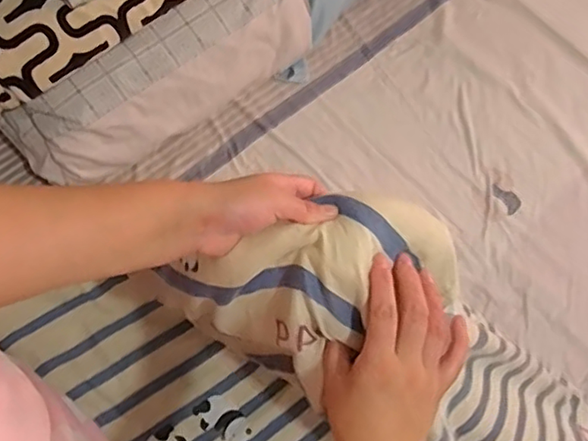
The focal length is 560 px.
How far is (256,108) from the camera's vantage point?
1.196 m

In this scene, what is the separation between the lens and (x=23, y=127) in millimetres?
964

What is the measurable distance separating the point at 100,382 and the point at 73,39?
1.884 feet

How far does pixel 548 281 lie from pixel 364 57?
58.2 cm

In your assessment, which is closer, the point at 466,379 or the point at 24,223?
the point at 24,223

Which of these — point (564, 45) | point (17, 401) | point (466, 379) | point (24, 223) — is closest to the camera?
point (17, 401)

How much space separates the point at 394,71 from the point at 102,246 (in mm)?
1024

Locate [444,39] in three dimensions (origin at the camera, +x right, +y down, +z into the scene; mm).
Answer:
(346, -430, 1343)

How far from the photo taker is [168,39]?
98.3 cm

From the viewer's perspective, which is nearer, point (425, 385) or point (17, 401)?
point (17, 401)

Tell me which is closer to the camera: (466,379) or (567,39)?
(466,379)

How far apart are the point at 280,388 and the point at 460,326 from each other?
56.8cm

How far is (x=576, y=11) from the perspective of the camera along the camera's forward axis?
142.6cm

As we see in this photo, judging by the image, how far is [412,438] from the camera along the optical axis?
0.465m

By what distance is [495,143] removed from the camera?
4.173ft

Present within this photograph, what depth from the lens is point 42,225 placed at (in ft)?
1.260

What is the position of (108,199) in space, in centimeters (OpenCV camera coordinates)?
(-14.2, -1.6, 41.3)

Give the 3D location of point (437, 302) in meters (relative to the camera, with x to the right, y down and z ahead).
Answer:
(0.108, 0.060, 0.483)

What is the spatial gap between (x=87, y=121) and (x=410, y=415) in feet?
2.421

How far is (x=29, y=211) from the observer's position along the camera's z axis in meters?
0.382

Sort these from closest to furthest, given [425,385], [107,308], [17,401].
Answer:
[17,401] < [425,385] < [107,308]

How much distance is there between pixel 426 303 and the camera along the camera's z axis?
1.517 feet

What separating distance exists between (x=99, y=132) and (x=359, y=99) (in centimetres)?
58.3
